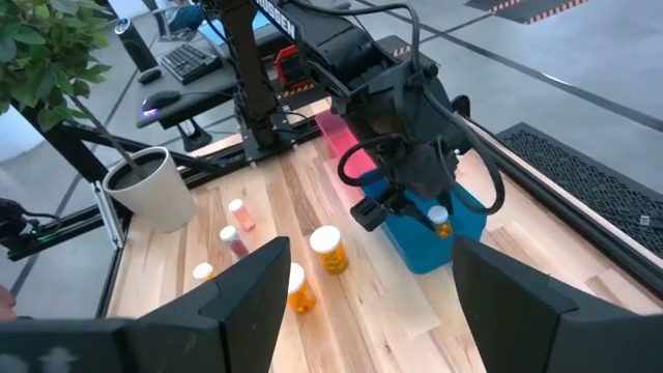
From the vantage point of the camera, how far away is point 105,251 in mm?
784

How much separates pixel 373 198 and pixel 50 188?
3.493 meters

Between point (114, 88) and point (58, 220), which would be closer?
point (58, 220)

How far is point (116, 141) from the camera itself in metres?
0.697

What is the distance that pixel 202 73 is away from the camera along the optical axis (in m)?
1.405

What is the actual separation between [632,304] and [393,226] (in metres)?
0.311

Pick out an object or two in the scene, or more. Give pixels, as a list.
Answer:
- bin [420,247]

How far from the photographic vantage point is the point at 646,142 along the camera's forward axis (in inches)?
63.44

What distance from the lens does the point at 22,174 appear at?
3.246 m

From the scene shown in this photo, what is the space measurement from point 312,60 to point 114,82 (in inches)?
182.16

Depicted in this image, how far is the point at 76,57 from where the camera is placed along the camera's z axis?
0.519 metres

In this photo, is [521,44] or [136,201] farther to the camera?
[521,44]

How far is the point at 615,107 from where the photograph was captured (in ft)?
6.089

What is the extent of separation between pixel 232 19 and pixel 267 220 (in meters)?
0.369

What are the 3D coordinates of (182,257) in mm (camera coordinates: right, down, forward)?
(-307, 139, 667)

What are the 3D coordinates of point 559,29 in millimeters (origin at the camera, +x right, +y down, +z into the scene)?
(1839, -1302, 2713)

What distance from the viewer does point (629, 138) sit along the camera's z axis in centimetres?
166.4

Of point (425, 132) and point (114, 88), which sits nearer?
point (425, 132)
